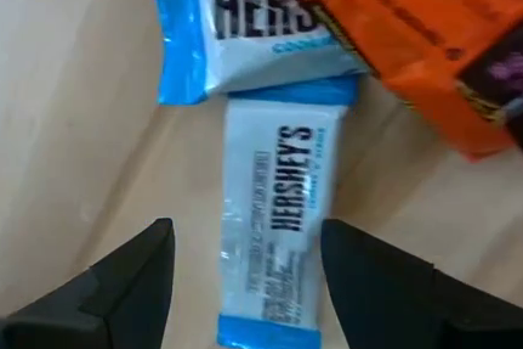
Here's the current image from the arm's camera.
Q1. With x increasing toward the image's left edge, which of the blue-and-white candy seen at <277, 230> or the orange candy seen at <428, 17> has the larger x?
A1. the blue-and-white candy

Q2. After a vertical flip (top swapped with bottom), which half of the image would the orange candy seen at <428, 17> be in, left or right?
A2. right

